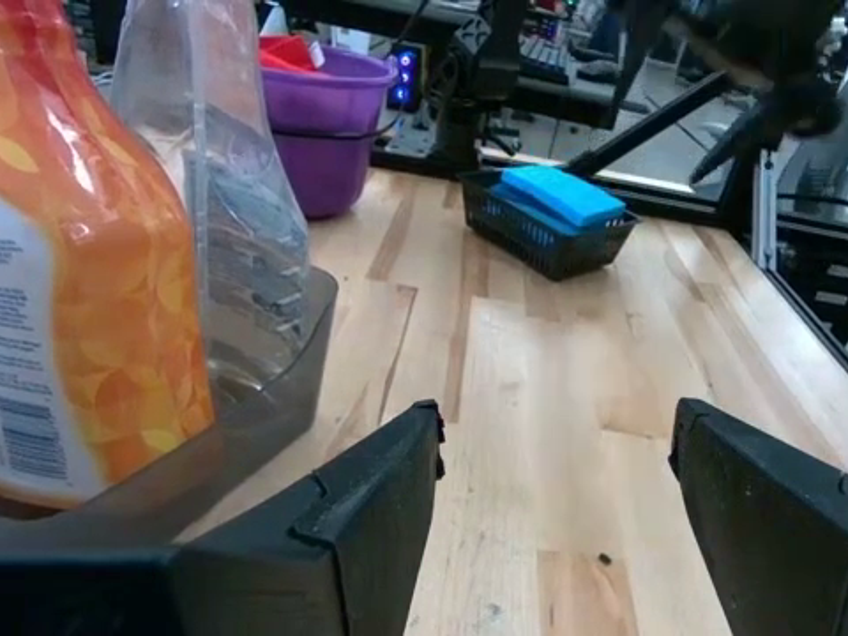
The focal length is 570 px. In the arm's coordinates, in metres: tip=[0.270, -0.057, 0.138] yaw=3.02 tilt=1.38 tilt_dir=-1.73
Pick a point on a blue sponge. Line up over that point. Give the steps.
Blue sponge: pixel (585, 205)
Going straight down, the gripper lands: below the image
Gap right in the image ≈ 0.077 m
Gap up in the image ≈ 0.412 m
Image right, in the arm's axes = (cos(yaw), sin(yaw)) = (cos(3.02), sin(3.02)) = (-0.993, 0.121)
Image up, in the arm's axes = (-sin(yaw), cos(yaw)) = (-0.121, -0.993)
Move = gap right × image right + gap up × image up = 0.077 × (-0.993, 0.121) + 0.412 × (-0.121, -0.993) = (-0.126, -0.400) m
New position = tip + move = (0.270, -0.057) + (-0.126, -0.400) = (0.144, -0.457) m
Distance to move = √((-0.126)² + (-0.400)²) = 0.419 m
Lined up before moving (within 0.02 m)? 0.419 ≥ 0.02, so no
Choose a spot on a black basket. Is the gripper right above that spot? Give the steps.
Black basket: pixel (562, 255)
Going straight down, the gripper lands: below the image
Gap right in the image ≈ 0.061 m
Gap up in the image ≈ 0.376 m
Image right, in the arm's axes = (cos(yaw), sin(yaw)) = (cos(3.02), sin(3.02)) = (-0.993, 0.121)
Image up, in the arm's axes = (-sin(yaw), cos(yaw)) = (-0.121, -0.993)
Move = gap right × image right + gap up × image up = 0.061 × (-0.993, 0.121) + 0.376 × (-0.121, -0.993) = (-0.106, -0.366) m
New position = tip + move = (0.270, -0.057) + (-0.106, -0.366) = (0.164, -0.423) m
Distance to move = √((-0.106)² + (-0.366)²) = 0.381 m
Lined up (within 0.02 m)? 0.381 ≥ 0.02, so no
